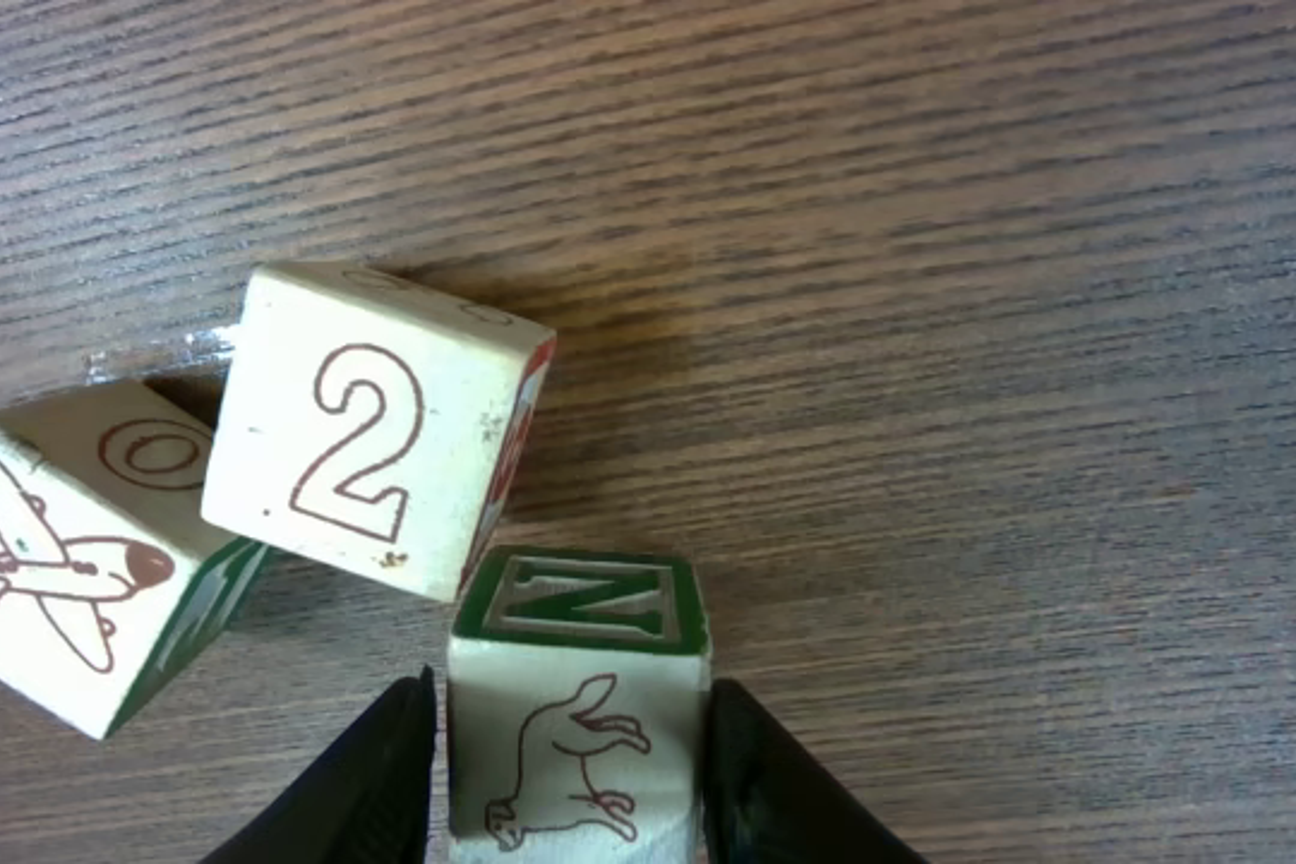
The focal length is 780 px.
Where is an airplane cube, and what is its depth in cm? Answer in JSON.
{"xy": [73, 579], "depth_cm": 8.8}
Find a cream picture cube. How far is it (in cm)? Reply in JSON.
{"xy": [387, 373], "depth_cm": 8.0}
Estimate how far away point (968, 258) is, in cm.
10.1
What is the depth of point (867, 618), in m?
0.112
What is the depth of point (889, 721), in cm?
11.5
